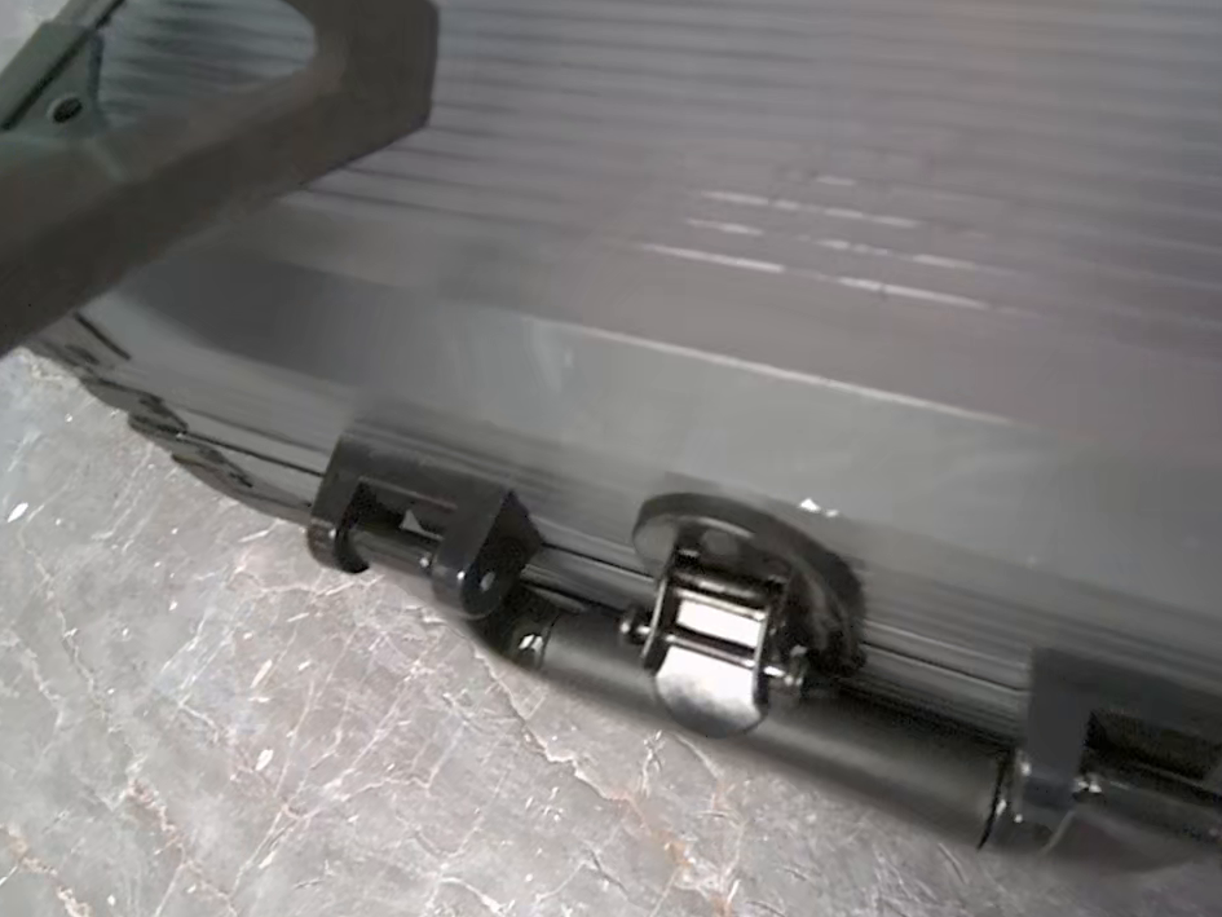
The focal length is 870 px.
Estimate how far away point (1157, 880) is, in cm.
16.7
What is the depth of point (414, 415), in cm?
13.8
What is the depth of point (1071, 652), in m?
0.12
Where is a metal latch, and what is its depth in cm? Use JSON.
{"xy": [748, 620], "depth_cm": 12.8}
